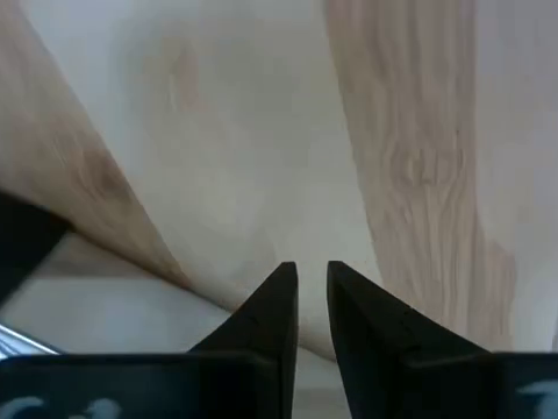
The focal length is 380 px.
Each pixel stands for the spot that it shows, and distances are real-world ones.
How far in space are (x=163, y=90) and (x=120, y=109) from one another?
18 mm

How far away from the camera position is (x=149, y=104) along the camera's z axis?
0.137 m

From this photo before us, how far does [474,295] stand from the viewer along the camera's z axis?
205 mm

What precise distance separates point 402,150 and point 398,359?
111mm

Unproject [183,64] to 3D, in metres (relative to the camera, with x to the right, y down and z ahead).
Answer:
(-0.033, -0.050, 0.131)

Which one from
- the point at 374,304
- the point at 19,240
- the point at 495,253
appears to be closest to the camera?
the point at 374,304

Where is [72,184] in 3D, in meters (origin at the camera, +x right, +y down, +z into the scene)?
(-0.085, -0.010, 0.153)

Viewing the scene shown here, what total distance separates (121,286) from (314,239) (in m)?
0.089

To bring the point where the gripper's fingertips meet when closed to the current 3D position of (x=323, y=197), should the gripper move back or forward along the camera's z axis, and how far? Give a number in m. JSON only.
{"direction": "forward", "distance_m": 0.055}

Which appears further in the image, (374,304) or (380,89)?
(380,89)

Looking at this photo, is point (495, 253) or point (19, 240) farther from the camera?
point (495, 253)

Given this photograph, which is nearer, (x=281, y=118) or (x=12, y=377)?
(x=12, y=377)

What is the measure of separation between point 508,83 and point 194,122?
11.9 cm

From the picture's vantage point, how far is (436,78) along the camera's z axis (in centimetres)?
13.9

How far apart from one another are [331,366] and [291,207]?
4.43 inches

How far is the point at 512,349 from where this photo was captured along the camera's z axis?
0.773 feet

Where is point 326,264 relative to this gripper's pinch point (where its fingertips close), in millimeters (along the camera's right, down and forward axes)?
(14, 7, 77)

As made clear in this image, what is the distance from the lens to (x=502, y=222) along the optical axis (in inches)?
7.04

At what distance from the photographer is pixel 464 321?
21.8 centimetres

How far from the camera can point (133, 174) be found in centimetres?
15.2

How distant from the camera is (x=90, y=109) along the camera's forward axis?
0.137 m

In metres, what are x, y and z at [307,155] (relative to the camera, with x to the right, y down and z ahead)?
(0.011, -0.022, 0.153)

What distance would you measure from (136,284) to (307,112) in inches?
4.21

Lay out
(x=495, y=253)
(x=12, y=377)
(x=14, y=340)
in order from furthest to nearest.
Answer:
(x=495, y=253) > (x=14, y=340) > (x=12, y=377)

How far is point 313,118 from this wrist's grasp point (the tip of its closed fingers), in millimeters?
65

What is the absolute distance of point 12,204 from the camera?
5.99 inches

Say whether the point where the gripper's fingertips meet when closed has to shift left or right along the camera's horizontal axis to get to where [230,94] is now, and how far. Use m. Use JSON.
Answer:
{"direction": "left", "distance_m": 0.027}
